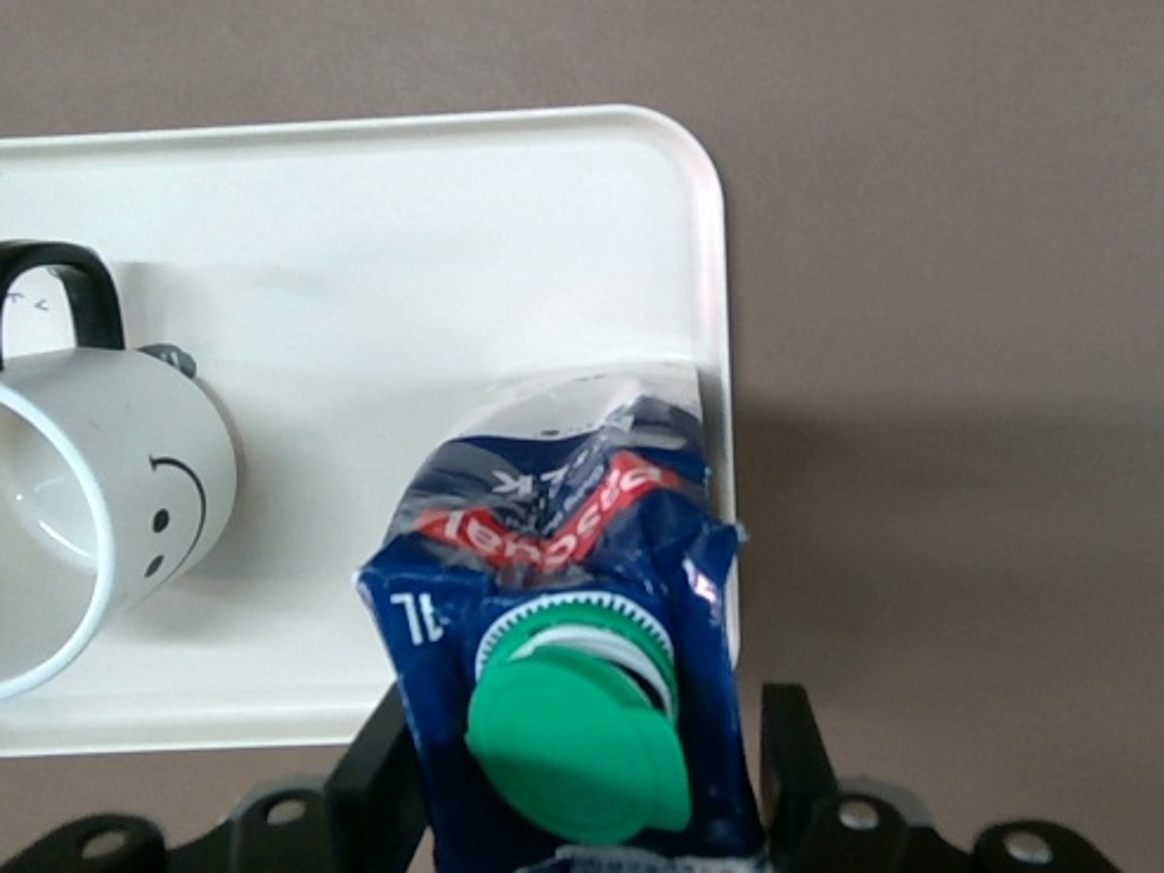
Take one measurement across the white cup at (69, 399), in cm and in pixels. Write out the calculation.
True size ≈ 12.7 cm
Endpoints: (69, 247), (69, 663)
Size in the image = 663 − 247 = 416 px
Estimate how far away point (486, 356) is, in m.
0.321
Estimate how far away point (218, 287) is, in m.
0.319
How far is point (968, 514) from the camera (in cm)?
33.2
